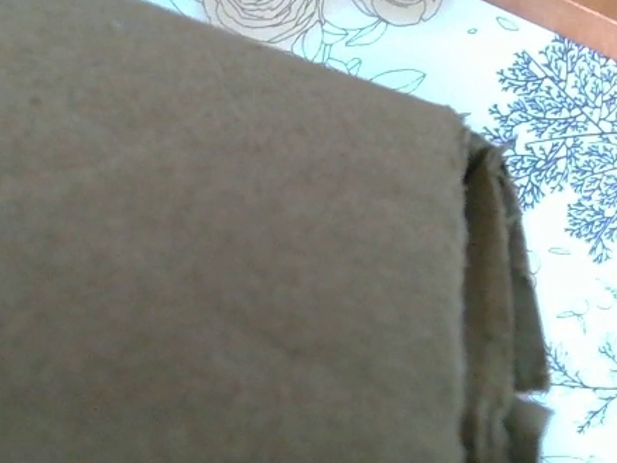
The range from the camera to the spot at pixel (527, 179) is 18 centimetres.
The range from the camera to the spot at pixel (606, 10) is 16 centimetres.
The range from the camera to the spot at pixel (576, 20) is 17 centimetres.
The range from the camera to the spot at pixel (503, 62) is 17 centimetres.
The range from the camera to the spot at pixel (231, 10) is 16 centimetres.
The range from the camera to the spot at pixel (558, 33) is 18 centimetres.
